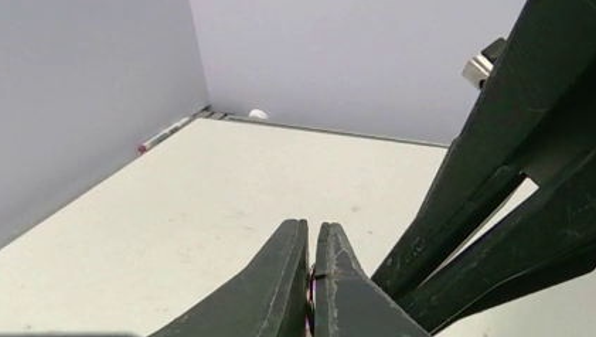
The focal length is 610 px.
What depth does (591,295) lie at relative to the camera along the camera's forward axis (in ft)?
1.846

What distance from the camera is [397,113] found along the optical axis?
3.129 ft

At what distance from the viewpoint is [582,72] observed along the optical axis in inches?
4.94

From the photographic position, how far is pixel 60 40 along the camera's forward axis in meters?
0.852

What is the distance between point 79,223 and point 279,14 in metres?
0.439

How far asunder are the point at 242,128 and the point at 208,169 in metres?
0.139

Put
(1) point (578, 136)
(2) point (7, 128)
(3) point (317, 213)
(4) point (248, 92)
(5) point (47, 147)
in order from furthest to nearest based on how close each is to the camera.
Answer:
(4) point (248, 92), (5) point (47, 147), (2) point (7, 128), (3) point (317, 213), (1) point (578, 136)

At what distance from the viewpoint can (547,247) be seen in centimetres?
13.5

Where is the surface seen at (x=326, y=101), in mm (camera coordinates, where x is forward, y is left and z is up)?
(1011, -48, 111)

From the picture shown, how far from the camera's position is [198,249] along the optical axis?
2.354 ft

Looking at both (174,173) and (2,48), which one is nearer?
(2,48)

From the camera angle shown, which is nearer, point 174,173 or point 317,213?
point 317,213

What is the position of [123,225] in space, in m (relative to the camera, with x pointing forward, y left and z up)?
(0.786, 0.218, -0.072)

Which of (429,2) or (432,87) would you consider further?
(432,87)

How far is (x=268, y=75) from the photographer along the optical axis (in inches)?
41.27

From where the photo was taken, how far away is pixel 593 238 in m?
0.131

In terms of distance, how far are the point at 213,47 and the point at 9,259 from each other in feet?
1.642

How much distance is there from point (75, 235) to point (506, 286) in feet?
2.344

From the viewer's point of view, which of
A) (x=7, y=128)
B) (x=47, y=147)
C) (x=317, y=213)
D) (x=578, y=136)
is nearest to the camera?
(x=578, y=136)

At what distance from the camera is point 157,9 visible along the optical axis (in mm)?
1000

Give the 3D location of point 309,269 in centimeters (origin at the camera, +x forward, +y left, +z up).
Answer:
(13.0, -0.3, -2.1)

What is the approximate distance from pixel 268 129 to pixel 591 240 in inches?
34.16
